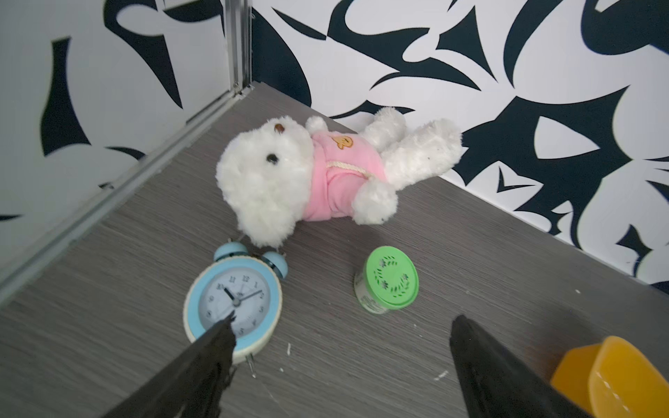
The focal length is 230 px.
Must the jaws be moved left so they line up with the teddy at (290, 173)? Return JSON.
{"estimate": true}

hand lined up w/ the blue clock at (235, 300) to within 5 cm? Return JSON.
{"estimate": false}

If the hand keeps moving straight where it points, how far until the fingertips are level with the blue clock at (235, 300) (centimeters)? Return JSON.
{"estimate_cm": 8}

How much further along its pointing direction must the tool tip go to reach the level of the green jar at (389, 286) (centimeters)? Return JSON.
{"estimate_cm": 14}

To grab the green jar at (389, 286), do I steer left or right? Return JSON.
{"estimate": "right"}

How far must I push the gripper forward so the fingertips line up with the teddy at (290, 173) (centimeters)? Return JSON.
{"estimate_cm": 17}

